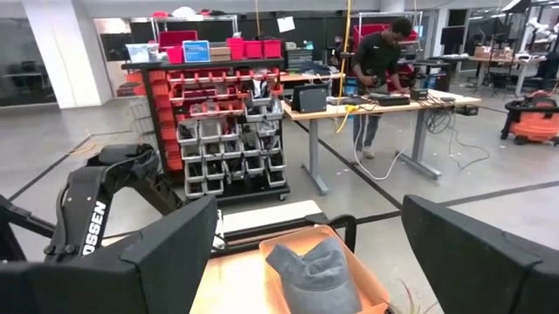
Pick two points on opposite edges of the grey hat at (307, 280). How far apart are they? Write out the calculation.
Real span ≈ 13.2 cm
Edges: (283, 289), (348, 268)
Span in the image = √((348 - 283)² + (289 - 268)²) = 68 px
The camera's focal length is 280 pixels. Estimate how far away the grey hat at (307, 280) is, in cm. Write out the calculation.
Depth = focal length · real span / span in the image = 280 · 13.2 / 68 = 54.4 cm
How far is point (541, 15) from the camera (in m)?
4.91
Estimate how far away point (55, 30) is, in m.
4.71
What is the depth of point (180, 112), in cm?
230.7
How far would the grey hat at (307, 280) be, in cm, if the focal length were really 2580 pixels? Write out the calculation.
Depth = focal length · real span / span in the image = 2580 · 13.2 / 68 = 500.8 cm
